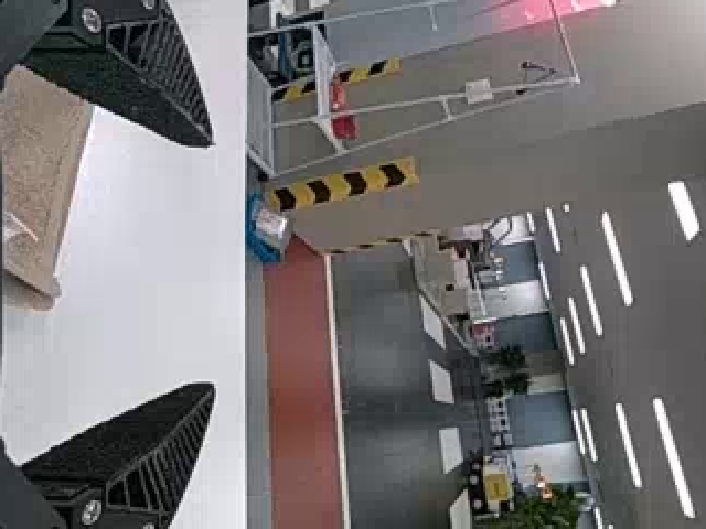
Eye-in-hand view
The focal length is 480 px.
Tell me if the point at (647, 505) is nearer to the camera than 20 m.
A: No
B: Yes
B
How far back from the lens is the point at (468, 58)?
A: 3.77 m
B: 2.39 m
B
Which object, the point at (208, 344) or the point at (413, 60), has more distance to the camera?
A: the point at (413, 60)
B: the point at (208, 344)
A
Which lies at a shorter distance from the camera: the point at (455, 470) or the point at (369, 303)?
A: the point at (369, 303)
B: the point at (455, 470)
A
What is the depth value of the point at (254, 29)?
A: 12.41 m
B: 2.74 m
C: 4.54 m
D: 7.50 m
B
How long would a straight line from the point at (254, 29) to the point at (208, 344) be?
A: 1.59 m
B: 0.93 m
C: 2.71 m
C
